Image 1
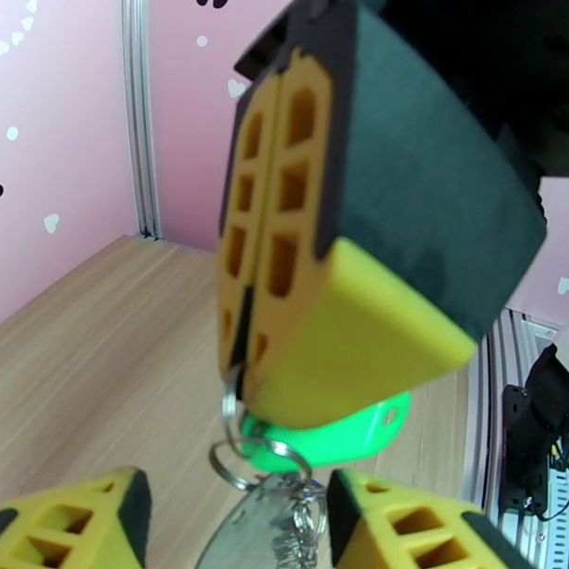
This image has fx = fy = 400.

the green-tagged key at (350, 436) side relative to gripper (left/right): right
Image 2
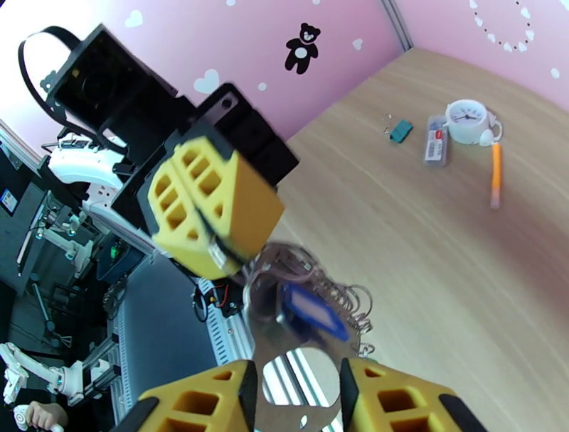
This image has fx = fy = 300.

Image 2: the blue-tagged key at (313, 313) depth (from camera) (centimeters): 10.9
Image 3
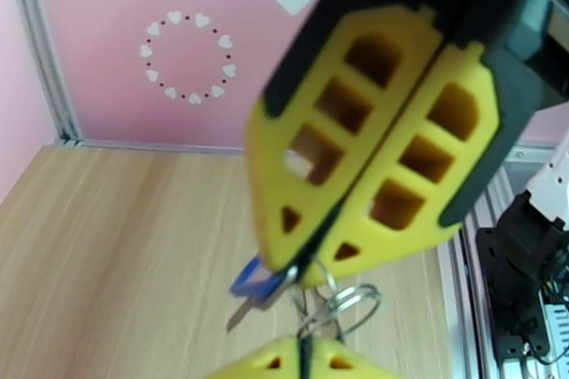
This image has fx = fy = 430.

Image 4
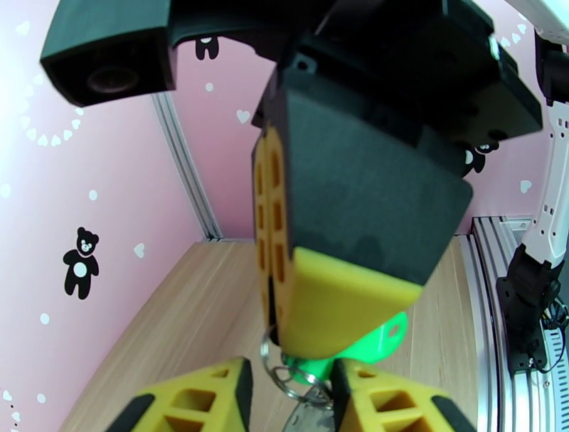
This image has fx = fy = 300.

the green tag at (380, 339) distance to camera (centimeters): 9.3
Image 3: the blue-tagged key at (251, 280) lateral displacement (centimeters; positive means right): -1.6
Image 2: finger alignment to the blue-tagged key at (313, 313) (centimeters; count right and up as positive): [+0.4, +0.5]
